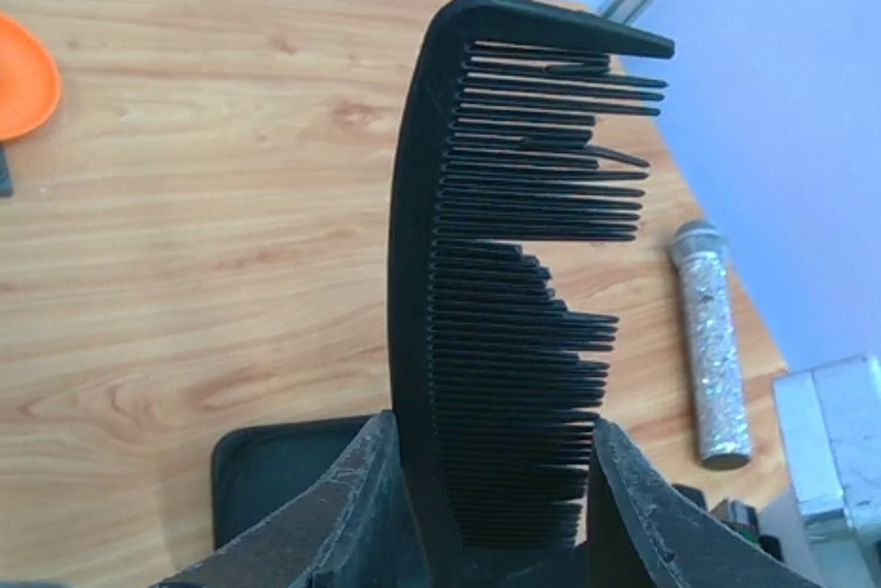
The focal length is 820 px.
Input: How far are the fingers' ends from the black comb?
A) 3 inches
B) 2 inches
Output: B)
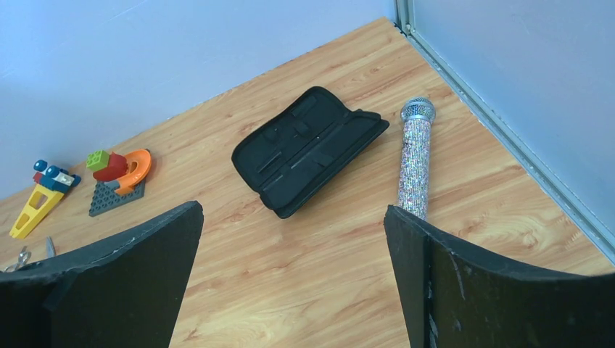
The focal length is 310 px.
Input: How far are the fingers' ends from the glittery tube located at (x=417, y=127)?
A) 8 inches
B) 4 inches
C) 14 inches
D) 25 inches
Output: C)
